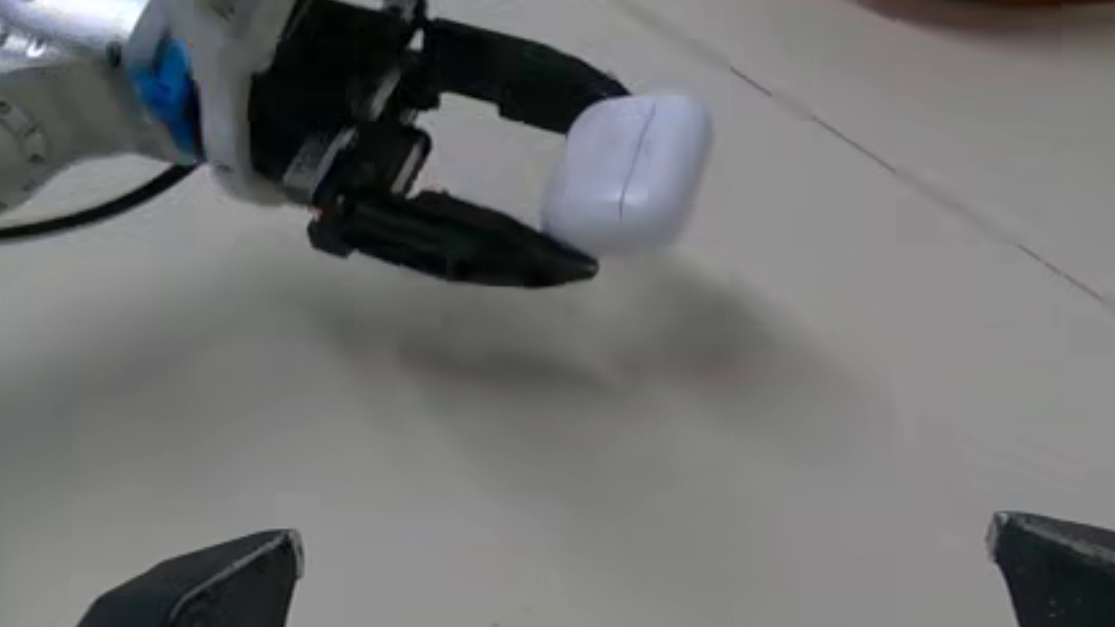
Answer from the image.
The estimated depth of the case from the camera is 29.8 centimeters.
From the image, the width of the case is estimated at 4.5 centimeters.
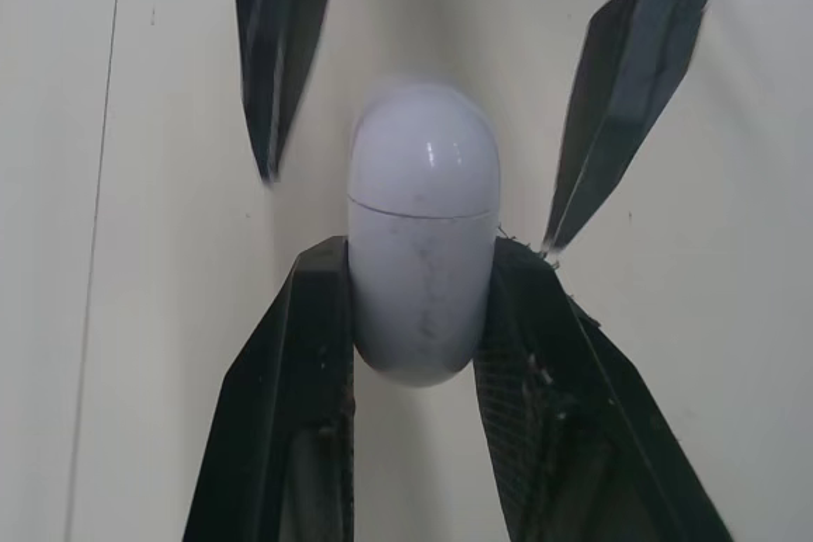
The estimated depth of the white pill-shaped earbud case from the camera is 7.0 centimeters.
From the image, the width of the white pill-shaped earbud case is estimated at 2.0 centimeters.
